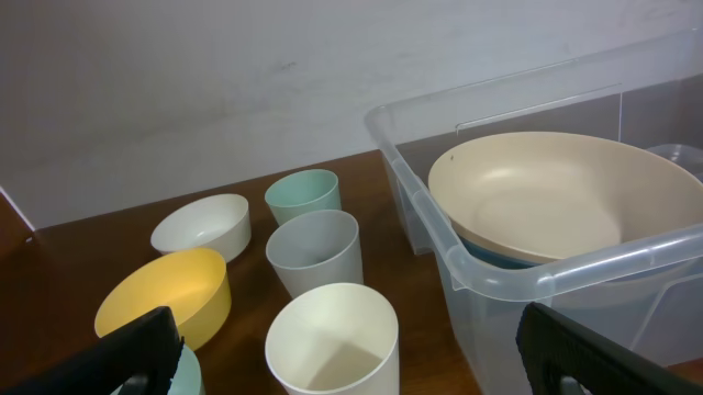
The lateral shift required before the jaws line up with the container at (621, 94) is 29.8 cm to the right.
The camera is separated from the teal cup by 39.9 cm.
The depth of the container at (621, 94) is 39.2 cm.
